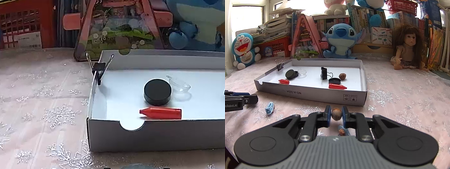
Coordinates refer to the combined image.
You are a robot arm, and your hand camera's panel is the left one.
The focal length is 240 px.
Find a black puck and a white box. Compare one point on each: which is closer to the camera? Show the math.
Black puck: pixel (158, 91), depth ~ 28.9 cm
White box: pixel (214, 136), depth ~ 21.3 cm
Compare the depths: 21.3 < 28.9
Closer: white box
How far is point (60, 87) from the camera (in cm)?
33.4
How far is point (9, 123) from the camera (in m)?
0.251
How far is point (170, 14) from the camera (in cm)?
47.9
